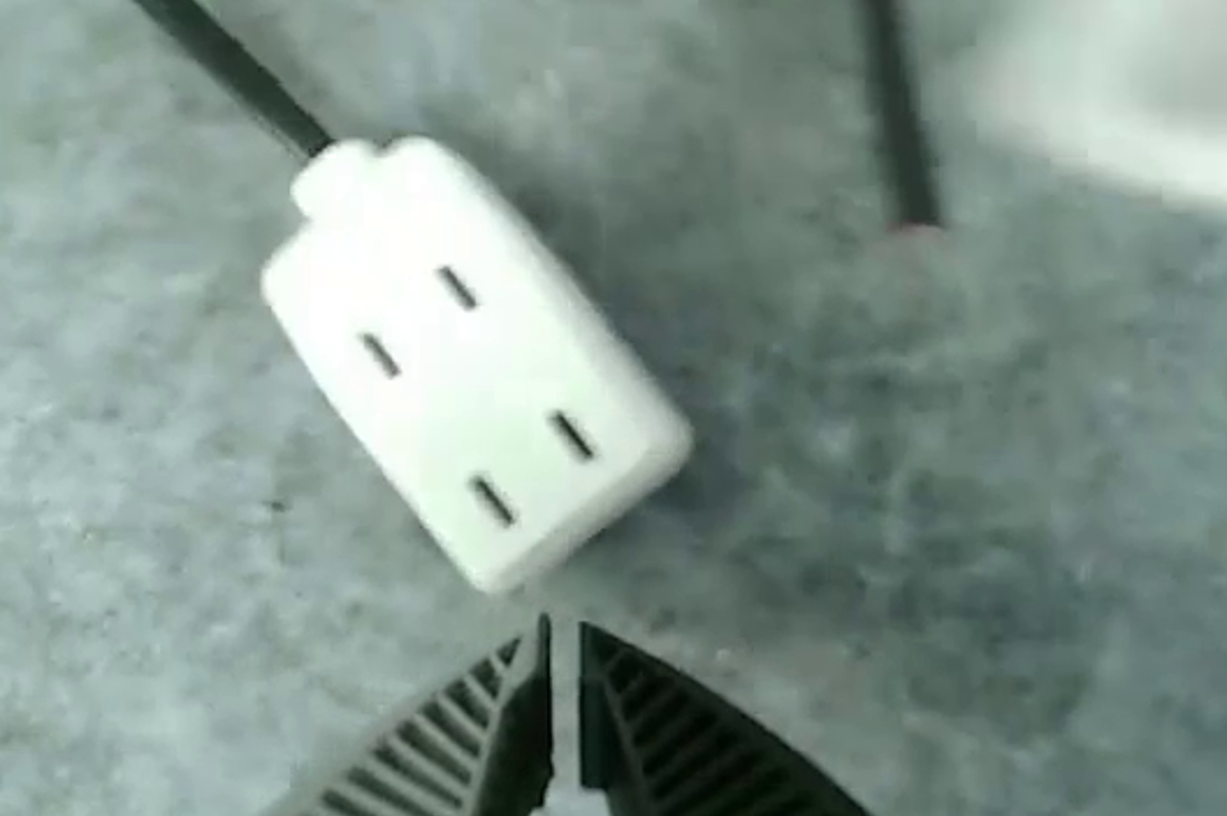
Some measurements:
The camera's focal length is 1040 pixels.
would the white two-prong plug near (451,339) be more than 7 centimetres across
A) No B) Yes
A) No
